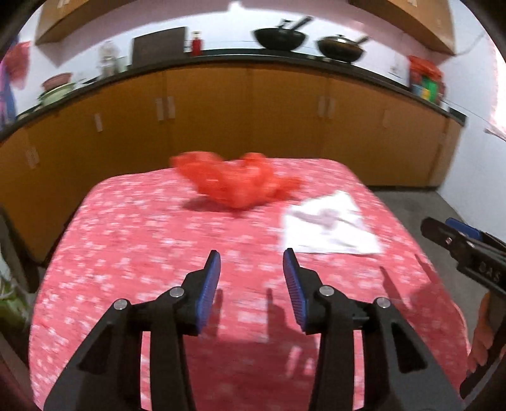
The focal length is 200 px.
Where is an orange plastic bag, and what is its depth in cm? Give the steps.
Position in the image: (246, 183)
Opposite edges: (234, 208), (236, 161)
Apparent size = √((236 − 234)² + (208 − 161)²) = 47 px
Actual size ≈ 5.9 cm
Distance = focal length × actual size / apparent size = 200 × 5.9 / 47 = 25.1 cm
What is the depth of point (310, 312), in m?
0.067
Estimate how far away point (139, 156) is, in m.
0.866
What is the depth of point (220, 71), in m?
0.680
